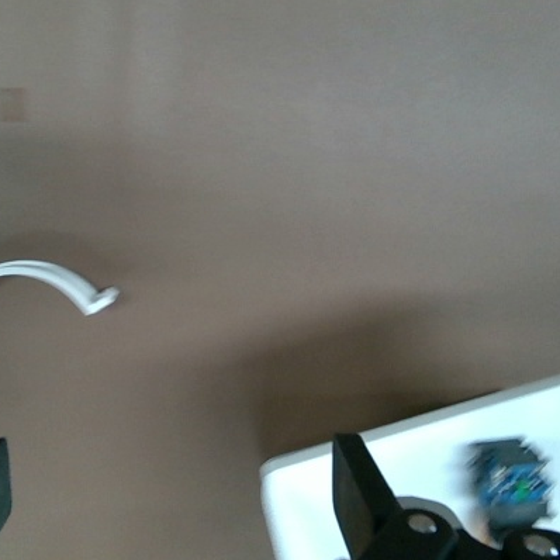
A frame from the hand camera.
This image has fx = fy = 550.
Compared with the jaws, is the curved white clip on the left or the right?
left
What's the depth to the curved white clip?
50.9 cm
